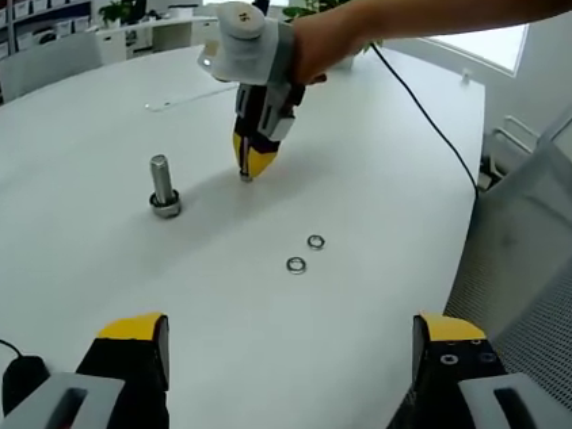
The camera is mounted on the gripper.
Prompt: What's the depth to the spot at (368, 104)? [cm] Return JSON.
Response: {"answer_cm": 65.2}

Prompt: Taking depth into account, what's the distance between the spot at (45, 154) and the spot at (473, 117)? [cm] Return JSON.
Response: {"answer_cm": 114.1}

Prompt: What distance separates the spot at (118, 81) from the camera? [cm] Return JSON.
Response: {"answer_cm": 65.5}

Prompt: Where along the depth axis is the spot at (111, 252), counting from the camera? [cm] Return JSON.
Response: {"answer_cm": 24.4}

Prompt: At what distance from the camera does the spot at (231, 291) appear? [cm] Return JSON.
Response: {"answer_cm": 23.5}

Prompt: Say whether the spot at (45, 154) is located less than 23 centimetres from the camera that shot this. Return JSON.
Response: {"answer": false}

